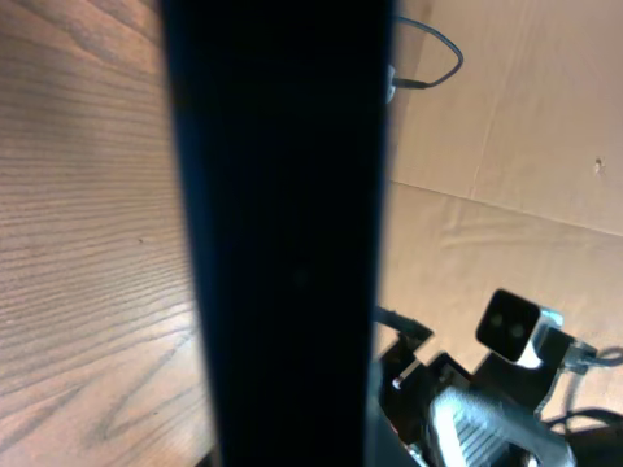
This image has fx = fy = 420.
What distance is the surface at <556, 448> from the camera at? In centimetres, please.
20.3 cm
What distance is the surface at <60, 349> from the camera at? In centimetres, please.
22.4 cm
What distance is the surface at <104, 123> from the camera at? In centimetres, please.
21.0 cm
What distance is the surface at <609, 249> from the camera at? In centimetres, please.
74.6 cm
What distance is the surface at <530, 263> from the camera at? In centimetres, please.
80.3 cm
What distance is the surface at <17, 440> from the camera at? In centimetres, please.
21.5 cm
